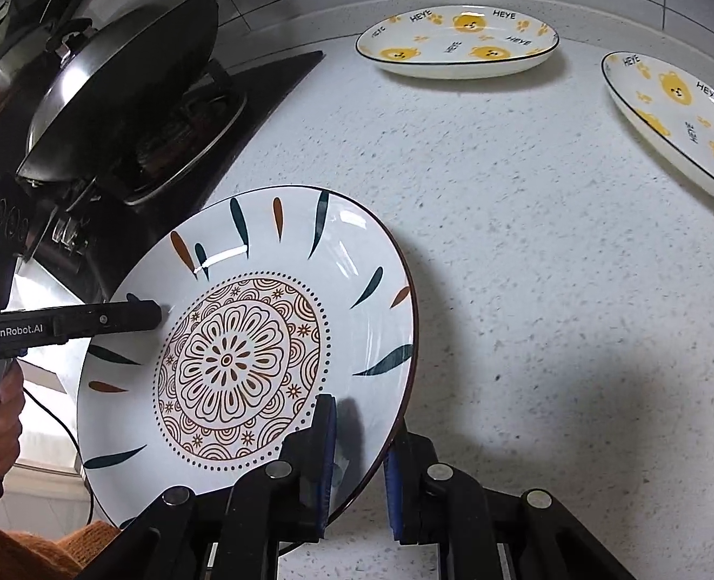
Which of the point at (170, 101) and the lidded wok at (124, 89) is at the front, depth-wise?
the lidded wok at (124, 89)
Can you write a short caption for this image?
Gripper holding a patterned plate above a kitchen counter
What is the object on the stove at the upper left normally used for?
It is normally used for cooking food over heat.
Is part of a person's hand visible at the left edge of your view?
Yes, at the left edge.
